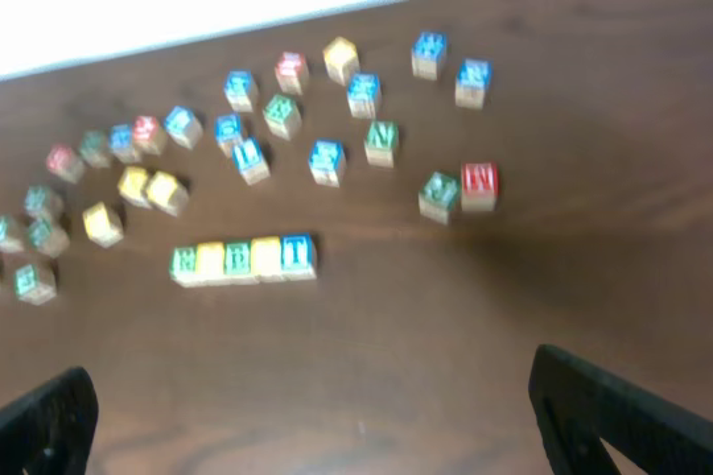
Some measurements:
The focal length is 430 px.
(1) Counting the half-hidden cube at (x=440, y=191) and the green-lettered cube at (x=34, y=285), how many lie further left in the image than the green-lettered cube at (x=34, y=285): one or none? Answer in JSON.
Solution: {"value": "none"}
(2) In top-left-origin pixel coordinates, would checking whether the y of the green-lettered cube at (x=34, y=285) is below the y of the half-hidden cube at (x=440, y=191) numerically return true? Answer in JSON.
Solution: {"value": "no"}
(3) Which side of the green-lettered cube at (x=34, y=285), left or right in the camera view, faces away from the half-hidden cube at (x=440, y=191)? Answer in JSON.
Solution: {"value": "left"}
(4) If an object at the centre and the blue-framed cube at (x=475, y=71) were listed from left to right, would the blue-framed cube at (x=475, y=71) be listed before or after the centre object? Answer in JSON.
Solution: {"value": "after"}
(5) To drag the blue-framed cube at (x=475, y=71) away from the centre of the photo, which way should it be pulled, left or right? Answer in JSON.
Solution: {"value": "right"}
